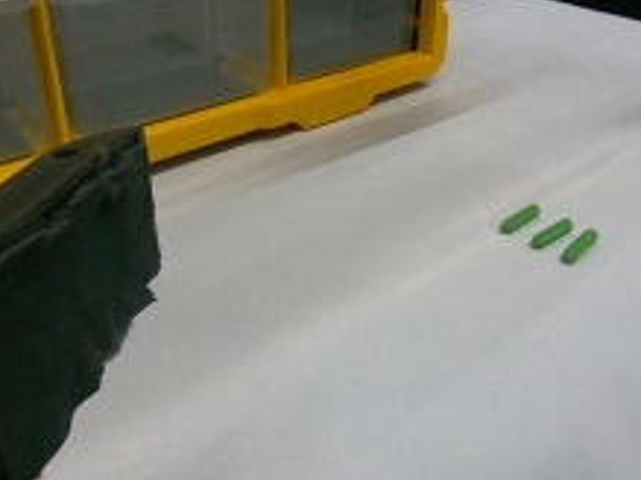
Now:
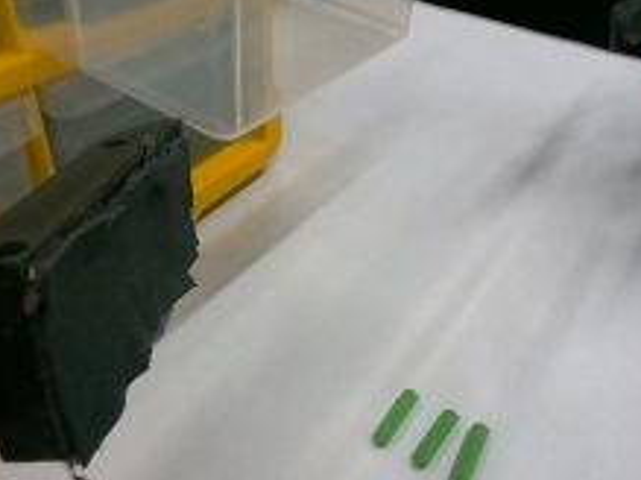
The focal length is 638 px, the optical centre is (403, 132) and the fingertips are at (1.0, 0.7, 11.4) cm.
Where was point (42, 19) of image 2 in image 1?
out of view
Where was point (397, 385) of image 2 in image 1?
[523, 205]
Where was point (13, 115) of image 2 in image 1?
out of view
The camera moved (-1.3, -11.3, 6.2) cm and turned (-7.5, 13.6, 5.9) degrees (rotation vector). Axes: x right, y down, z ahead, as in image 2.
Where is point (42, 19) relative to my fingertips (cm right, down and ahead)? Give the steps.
Same point in image 1: out of view, so can't triangulate
Depth ≈ 21.9 cm
Right of the camera = (x - centre x) * depth / focal length = (42 - 403) * 21.9 / 638 = -12.4 cm
Down from the camera = (y - centre y) * depth / focal length = (19 - 132) * 21.9 / 638 = -3.9 cm
Offset = (right, down, depth) - fingertips = (-12.4, -3.9, 21.9) - (1.0, 0.7, 11.4) = (-13.4, -4.6, 10.5) cm
Between the fingers? no
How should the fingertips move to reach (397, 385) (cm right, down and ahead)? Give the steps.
Same point in image 1: (523, 205)
Lens distortion: small
With the camera's turn undone = (523, 205) rotated by (7.5, -13.6, -5.9) degrees = (372, 116)
Shift in y = 116 - 385 = -269 px
Pixels from centre = 116 - 132 = -16 px
Depth = (focal length * move down - pixels from centre * move ahead) / shift = (638 * (-11.3) - (-16) * 6.2) / (-269) = (-7209.4 - (-99.2)) / (-269) = -7110.2 / (-269) = 26.4 cm
Right of the camera = (x - centre x) * depth / focal length = (397 - 403) * 26.4 / 638 = -0.2 cm
Down from the camera = (y - centre y) * depth / focal length = (385 - 132) * 26.4 / 638 = 10.5 cm
Offset = (right, down, depth) - fingertips = (-0.2, 10.5, 26.4) - (1.0, 0.7, 11.4) = (-1.2, 9.8, 15.0) cm
Between the fingers? no
